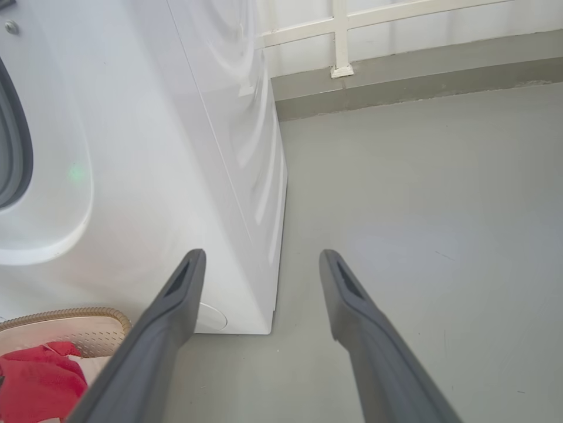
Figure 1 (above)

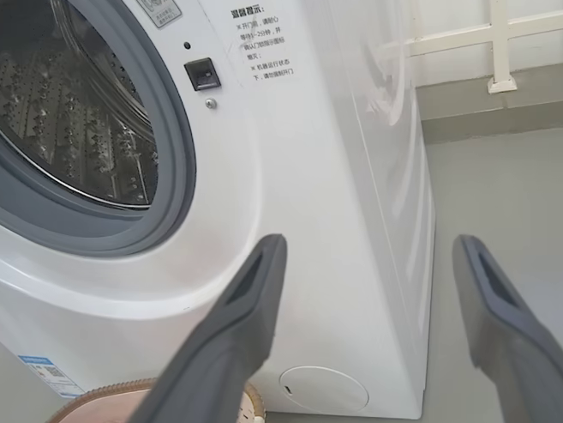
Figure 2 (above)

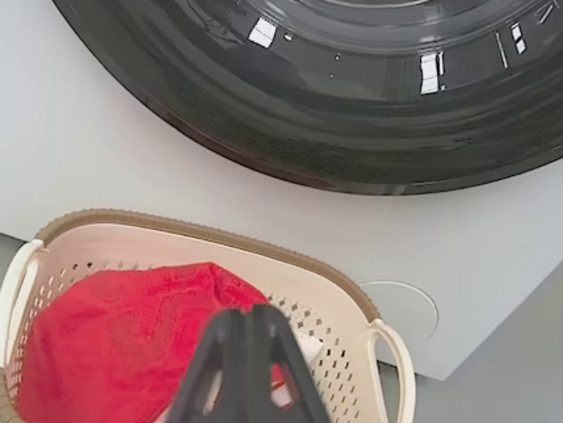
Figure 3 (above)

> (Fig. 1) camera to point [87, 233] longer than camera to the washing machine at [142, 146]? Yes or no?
Yes.
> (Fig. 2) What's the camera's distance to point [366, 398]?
457mm.
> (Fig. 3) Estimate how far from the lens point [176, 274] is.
400mm.
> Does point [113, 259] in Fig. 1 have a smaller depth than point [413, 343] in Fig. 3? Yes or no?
Yes.
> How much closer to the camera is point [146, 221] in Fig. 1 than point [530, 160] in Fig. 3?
193mm.
